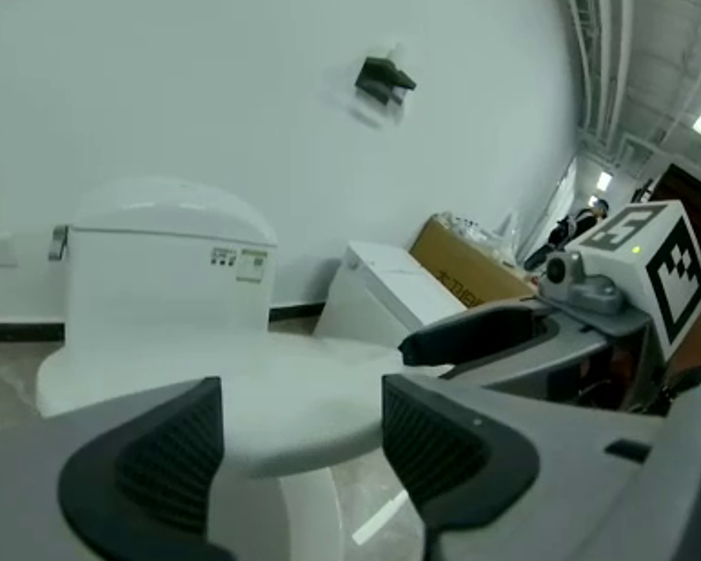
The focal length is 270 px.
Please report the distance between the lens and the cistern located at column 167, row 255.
It's 38.8 centimeters away.

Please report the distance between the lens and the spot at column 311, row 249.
It's 108.3 centimeters away.

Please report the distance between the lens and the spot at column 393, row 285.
It's 92.4 centimeters away.

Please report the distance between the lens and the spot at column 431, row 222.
It's 155.2 centimeters away.

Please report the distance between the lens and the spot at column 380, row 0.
It's 58.1 centimeters away.

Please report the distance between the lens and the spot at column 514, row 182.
It's 221.0 centimeters away.

